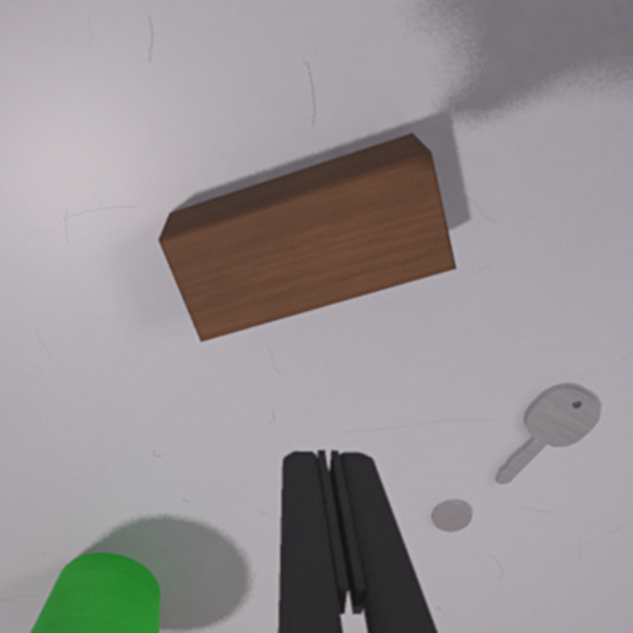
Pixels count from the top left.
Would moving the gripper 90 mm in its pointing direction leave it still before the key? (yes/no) Yes.
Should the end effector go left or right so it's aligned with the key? Right, judging by the image.
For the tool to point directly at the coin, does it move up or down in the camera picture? Needs to go down.
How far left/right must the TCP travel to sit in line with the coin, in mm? About 82 mm to the right.
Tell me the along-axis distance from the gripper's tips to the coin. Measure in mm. The coin is 140 mm ahead.
